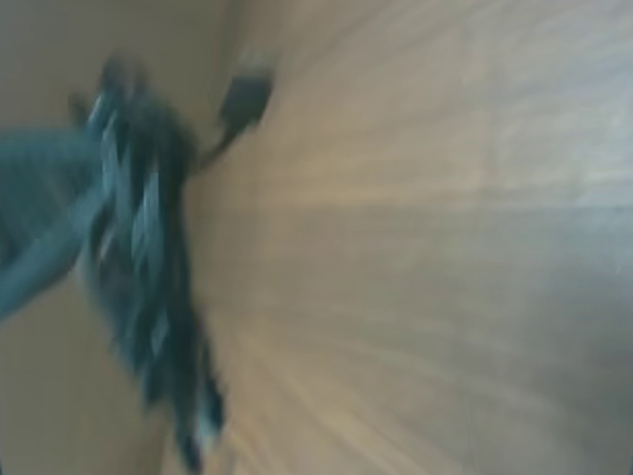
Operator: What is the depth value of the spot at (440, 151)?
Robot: approximately 366 millimetres
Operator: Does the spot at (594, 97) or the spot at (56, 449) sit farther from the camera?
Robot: the spot at (56, 449)
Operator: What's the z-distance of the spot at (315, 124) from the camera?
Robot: approximately 552 millimetres
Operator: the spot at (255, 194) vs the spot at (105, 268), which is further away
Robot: the spot at (255, 194)
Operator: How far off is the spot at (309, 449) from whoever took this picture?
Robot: approximately 475 millimetres
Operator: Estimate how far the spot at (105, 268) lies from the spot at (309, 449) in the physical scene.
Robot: approximately 301 millimetres
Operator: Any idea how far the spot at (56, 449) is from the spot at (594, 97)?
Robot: approximately 829 millimetres
